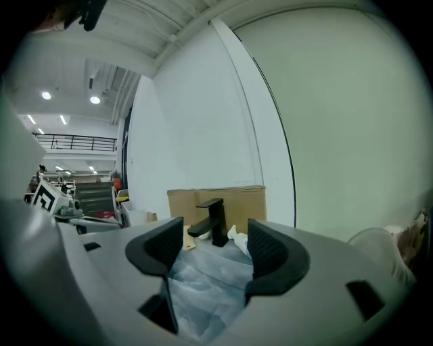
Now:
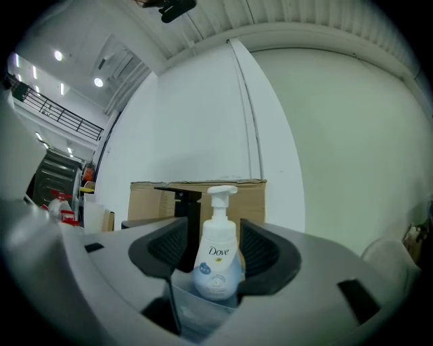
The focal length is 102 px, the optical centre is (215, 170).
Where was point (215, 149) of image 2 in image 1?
[227, 160]
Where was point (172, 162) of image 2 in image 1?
[195, 172]
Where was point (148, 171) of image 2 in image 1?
[178, 179]
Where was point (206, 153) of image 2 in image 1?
[221, 164]
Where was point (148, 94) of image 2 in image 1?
[149, 101]
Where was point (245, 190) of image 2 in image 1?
[251, 194]
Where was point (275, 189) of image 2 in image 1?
[272, 192]
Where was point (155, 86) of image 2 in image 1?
[152, 90]
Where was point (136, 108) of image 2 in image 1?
[142, 117]
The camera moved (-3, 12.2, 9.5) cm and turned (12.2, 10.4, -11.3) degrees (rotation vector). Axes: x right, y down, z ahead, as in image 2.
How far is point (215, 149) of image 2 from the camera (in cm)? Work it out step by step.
In image 1: (227, 160)
Lens distortion: small
Without the rotation = (227, 160) rotated by (-12.2, -10.4, 11.3) degrees = (208, 182)
Shift in y = 182 − 149 = 33 px
Pixels from centre = 182 − 170 = 12 px
Depth = (focal length × move down − pixels from centre × move ahead) / shift = (102 × 12.2 − 12 × 9.5) / 33 = (1244.4 − 114) / 33 = 1130.4 / 33 = 34.3 cm
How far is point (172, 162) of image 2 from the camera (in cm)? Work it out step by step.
In image 1: (195, 172)
Lens distortion: small
Without the rotation = (195, 172) rotated by (-12.2, -10.4, 11.3) degrees = (172, 189)
Shift in y = 189 − 162 = 27 px
Pixels from centre = 189 − 170 = 19 px
Depth = (focal length × move down − pixels from centre × move ahead) / shift = (102 × 12.2 − 19 × 9.5) / 27 = (1244.4 − 180.5) / 27 = 1063.9 / 27 = 39.4 cm
